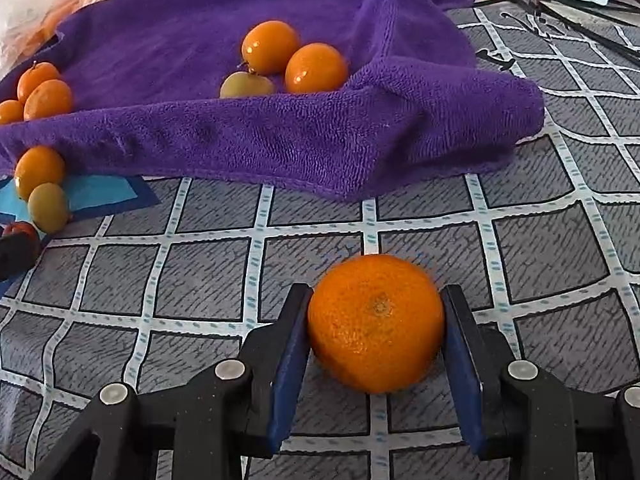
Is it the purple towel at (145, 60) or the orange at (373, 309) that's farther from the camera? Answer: the purple towel
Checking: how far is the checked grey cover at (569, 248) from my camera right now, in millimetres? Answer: about 129 mm
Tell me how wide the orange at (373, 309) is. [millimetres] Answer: about 37 mm
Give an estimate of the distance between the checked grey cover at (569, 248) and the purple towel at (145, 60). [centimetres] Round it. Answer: about 30 cm
